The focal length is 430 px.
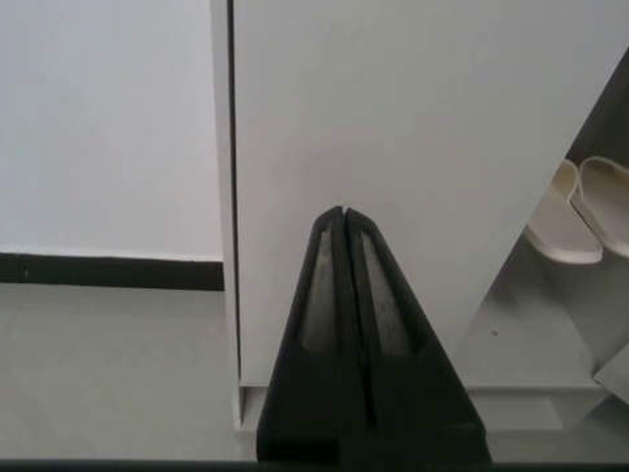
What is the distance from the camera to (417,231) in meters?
0.243

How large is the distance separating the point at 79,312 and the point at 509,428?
0.500m

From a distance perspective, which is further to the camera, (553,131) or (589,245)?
(589,245)

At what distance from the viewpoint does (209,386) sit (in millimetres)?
456

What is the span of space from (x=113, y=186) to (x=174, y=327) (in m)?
0.173

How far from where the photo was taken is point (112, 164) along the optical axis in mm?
428

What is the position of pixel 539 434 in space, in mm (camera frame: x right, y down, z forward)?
(240, 212, 459)

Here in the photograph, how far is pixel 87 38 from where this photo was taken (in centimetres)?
35.1

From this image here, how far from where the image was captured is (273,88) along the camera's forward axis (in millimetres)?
178

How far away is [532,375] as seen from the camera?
0.403 meters

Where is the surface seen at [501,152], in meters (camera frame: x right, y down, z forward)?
(0.091, -0.041, 0.212)

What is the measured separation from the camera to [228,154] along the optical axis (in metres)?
0.195

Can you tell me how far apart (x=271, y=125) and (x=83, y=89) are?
0.278 m

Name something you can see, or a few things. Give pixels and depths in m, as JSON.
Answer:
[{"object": "white slippers", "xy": [599, 211], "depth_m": 0.329}]

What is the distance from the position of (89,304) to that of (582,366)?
21.23 inches

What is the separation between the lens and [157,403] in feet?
1.441

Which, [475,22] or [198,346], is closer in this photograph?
[475,22]

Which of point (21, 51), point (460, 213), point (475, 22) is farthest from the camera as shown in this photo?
point (21, 51)
